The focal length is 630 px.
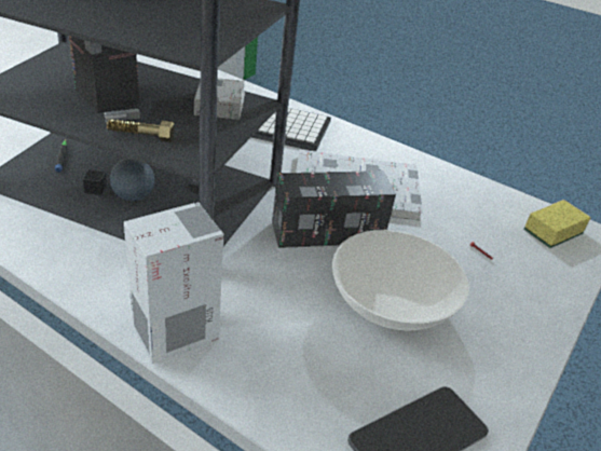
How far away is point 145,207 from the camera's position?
3.320 ft

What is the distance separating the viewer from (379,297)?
0.913 m

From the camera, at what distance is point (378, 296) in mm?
915

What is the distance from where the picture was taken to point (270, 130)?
4.039 ft

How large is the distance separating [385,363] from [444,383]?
0.250ft

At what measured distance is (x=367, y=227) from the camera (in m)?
0.988

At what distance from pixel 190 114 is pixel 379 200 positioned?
31.3 cm

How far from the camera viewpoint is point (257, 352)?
0.812 m

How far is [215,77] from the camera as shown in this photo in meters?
0.728

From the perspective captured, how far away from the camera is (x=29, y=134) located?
3.802ft

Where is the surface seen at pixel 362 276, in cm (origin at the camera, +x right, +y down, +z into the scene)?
(9.0, 7.6, 93.6)

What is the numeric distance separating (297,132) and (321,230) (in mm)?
326

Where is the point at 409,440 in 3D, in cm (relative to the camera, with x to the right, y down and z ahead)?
(12.4, 24.6, 72.6)

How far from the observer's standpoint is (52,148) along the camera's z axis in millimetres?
1118

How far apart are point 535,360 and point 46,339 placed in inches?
24.76

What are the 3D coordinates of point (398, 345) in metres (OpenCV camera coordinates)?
(0.131, 0.161, 0.850)

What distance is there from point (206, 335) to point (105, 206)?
327mm

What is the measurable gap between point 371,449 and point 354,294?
0.248 meters
